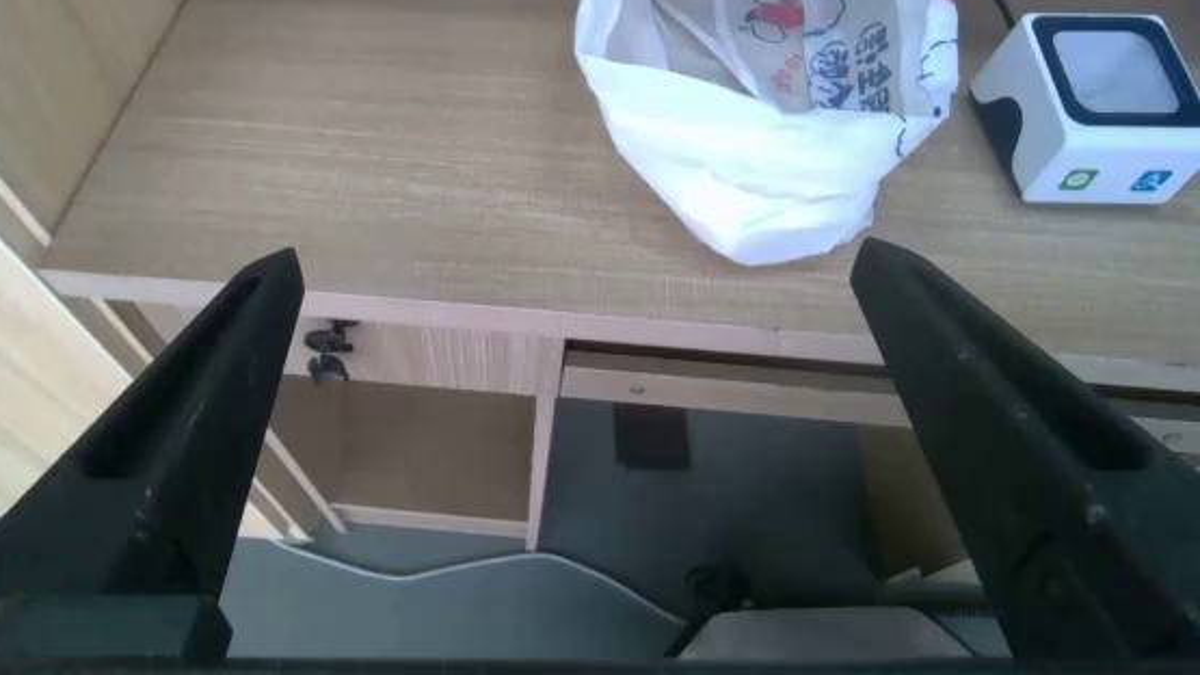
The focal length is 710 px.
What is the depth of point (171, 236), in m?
0.43
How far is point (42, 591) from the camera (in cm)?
6.7
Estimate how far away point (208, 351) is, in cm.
10.2
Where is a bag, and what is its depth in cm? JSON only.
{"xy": [770, 22], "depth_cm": 54.7}
